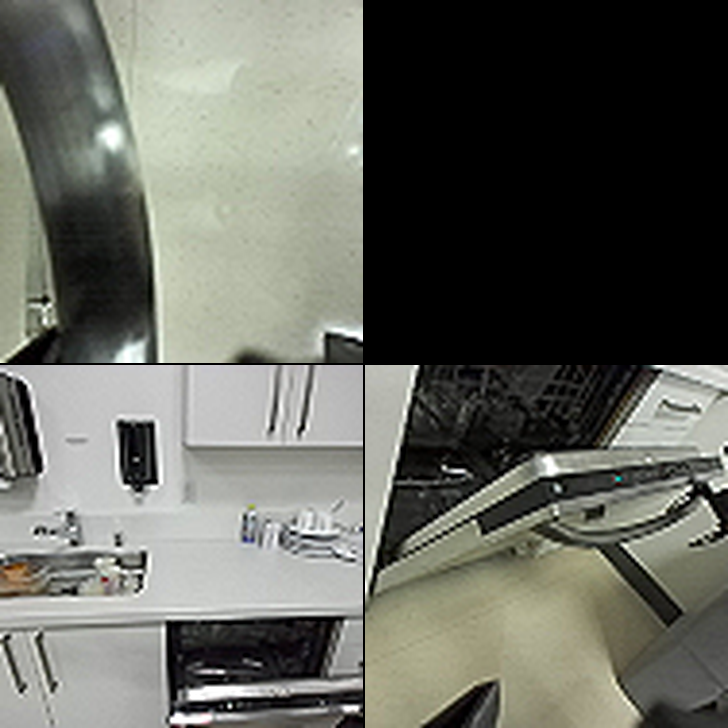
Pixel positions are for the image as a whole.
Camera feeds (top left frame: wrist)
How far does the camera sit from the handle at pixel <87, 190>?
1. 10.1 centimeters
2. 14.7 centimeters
1
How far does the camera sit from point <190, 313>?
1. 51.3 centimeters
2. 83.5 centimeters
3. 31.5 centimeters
2
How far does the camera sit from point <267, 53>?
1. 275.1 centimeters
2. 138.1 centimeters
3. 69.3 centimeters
3
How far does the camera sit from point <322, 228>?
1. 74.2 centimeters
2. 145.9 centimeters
1
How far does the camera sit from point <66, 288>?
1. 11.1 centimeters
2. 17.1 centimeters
1
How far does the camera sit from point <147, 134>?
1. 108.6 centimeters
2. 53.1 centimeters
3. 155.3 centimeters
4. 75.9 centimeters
4
